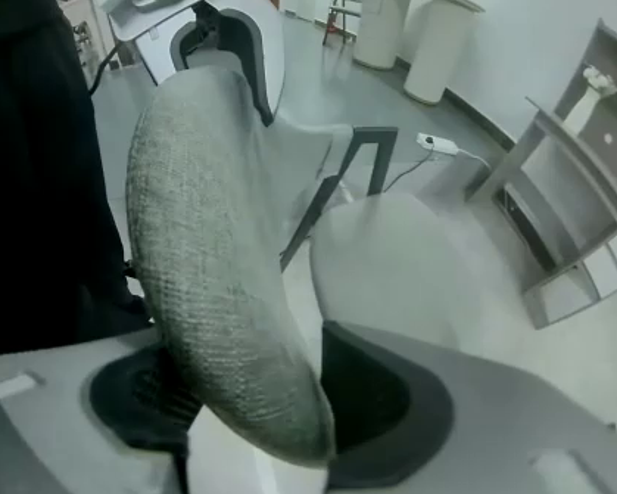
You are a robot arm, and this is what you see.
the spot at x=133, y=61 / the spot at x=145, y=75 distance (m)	0.3
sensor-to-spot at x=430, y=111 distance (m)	1.4
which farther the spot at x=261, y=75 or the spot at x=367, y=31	spot at x=367, y=31
